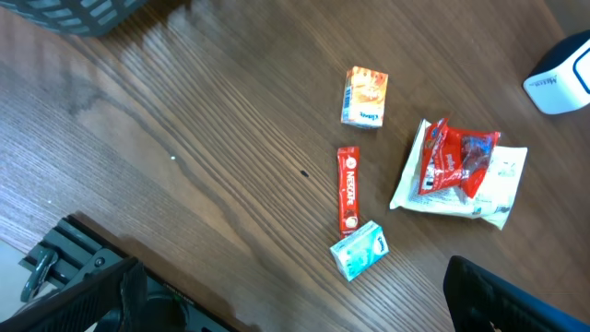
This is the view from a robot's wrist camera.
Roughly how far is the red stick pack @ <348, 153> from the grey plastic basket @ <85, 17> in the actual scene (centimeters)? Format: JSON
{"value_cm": 32.3}
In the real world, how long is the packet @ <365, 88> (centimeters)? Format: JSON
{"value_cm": 7.7}
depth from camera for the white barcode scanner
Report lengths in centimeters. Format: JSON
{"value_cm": 47.6}
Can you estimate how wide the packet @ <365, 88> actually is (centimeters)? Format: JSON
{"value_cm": 5.4}
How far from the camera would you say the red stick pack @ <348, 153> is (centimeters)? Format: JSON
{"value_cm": 41.3}
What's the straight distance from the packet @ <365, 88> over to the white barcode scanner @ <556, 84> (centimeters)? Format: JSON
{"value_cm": 33.7}
